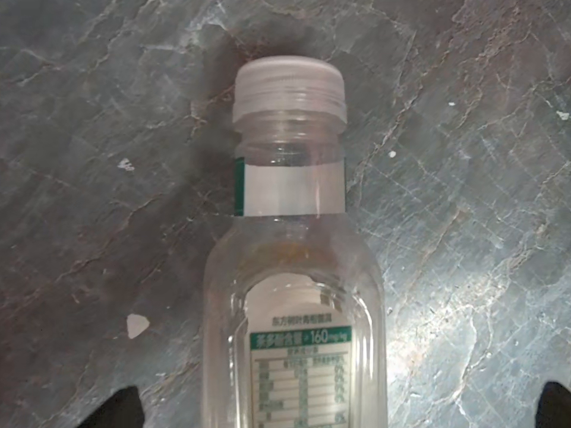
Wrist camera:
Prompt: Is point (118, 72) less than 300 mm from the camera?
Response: Yes

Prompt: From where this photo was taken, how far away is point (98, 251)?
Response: 170 mm

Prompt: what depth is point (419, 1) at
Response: 179 mm

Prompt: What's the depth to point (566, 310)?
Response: 185 mm

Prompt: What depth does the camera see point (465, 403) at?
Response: 182 mm

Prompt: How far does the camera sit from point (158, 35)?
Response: 171 mm

